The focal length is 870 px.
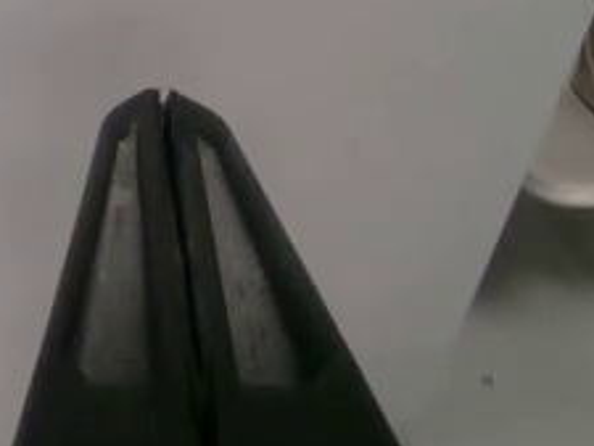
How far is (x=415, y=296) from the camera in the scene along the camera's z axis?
1.231ft

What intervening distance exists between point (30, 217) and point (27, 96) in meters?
0.05

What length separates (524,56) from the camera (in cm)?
30.4

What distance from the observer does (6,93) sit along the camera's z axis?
9.26 inches

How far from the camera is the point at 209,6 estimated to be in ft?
0.79

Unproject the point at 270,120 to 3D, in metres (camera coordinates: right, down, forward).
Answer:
(-0.009, -0.032, 0.277)

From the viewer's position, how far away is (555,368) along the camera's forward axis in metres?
0.62

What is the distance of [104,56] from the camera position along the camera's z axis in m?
0.24

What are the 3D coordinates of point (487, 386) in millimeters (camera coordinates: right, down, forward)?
(114, 103, 601)

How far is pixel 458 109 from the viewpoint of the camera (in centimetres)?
31.0

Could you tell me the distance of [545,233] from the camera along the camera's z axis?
71.0 centimetres

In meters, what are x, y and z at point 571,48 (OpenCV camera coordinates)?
(0.087, -0.058, 0.309)

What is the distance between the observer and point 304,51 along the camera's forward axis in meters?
0.27
